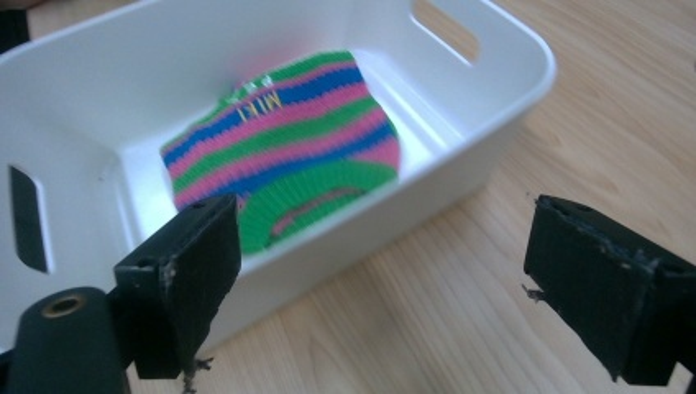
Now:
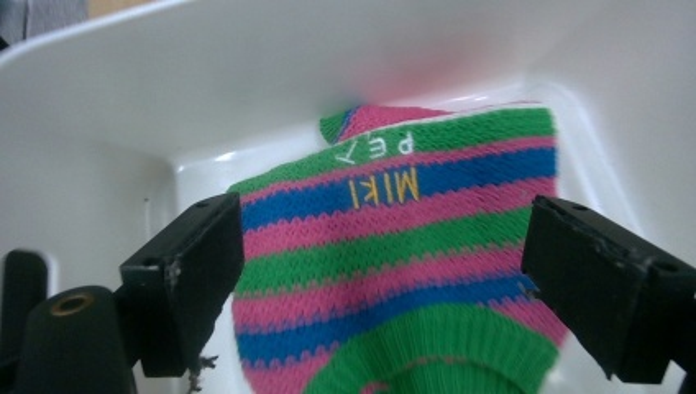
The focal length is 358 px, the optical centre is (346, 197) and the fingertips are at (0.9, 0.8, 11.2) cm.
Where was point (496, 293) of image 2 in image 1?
[349, 151]
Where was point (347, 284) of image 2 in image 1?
[250, 161]
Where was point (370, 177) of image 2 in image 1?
[250, 103]
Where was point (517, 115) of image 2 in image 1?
[330, 54]
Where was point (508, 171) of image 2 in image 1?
[332, 83]
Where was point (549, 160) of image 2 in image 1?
[355, 73]
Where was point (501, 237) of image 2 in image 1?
[343, 121]
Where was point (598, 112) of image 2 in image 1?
[387, 56]
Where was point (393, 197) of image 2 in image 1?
[266, 109]
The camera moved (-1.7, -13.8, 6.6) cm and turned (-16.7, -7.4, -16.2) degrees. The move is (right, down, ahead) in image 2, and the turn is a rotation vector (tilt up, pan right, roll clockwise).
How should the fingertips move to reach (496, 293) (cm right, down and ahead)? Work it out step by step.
Match in image 1: (349, 151)
Lens distortion: small
With the camera's turn undone = (349, 151) rotated by (16.7, 7.4, 16.2) degrees = (427, 47)
Shift in y = 47 - 293 = -246 px
Pixels from centre = 47 - 197 = -150 px
Depth = (focal length * move down - pixels from centre * move ahead) / shift = (358 * (-13.8) - (-150) * 6.6) / (-246) = (-4940.4 - (-990)) / (-246) = -3950.4 / (-246) = 16.1 cm
Right of the camera = (x - centre x) * depth / focal length = (496 - 346) * 16.1 / 358 = 6.7 cm
Down from the camera = (y - centre y) * depth / focal length = (293 - 197) * 16.1 / 358 = 4.3 cm
From the fingertips = (right, down, depth) - fingertips = (6.7, 4.3, 16.1) - (0.9, 0.8, 11.2) = (5.8, 3.5, 4.9) cm
Would closing now pinch that exact spot? no
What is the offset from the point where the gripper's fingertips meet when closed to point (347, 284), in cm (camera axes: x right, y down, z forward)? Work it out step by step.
Match in image 1: (250, 161)
Lens distortion: small
With the camera's turn undone = (250, 161) rotated by (16.7, 7.4, 16.2) degrees = (322, 32)
Shift in y = 32 - 284 = -252 px
Pixels from centre = 32 - 197 = -165 px
Depth = (focal length * move down - pixels from centre * move ahead) / shift = (358 * (-13.8) - (-165) * 6.6) / (-252) = (-4940.4 - (-1089)) / (-252) = -3851.4 / (-252) = 15.3 cm
Right of the camera = (x - centre x) * depth / focal length = (347 - 346) * 15.3 / 358 = 0.0 cm
Down from the camera = (y - centre y) * depth / focal length = (284 - 197) * 15.3 / 358 = 3.7 cm
From the fingertips = (right, down, depth) - fingertips = (0.0, 3.7, 15.3) - (0.9, 0.8, 11.2) = (-0.9, 2.9, 4.1) cm
Would closing now pinch that exact spot? no
